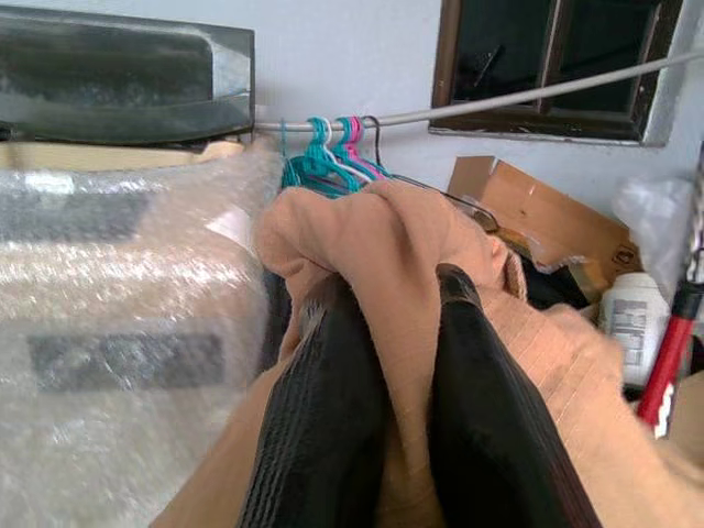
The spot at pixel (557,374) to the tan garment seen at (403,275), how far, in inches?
Roughly 2 in.
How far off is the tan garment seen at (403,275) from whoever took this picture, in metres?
0.07 m or so.
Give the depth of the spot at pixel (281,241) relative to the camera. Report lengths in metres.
Looks like 0.10 m.
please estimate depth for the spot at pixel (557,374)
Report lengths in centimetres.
Its depth is about 10 cm.
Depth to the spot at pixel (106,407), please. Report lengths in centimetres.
Estimated at 33 cm.
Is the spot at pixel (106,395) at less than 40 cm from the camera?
Yes.
